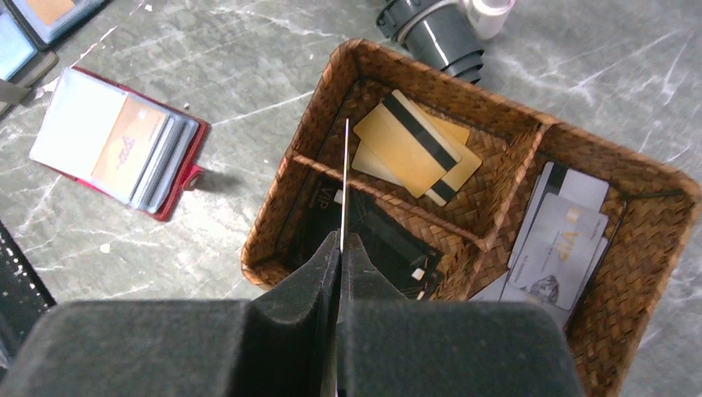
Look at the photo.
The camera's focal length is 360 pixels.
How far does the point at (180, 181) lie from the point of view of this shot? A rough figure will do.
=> 13 in.
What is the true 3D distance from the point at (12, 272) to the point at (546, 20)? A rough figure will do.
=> 22 in.
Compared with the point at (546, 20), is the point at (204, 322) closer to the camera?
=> Yes.
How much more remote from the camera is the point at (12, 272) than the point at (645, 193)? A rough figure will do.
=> 3 in.
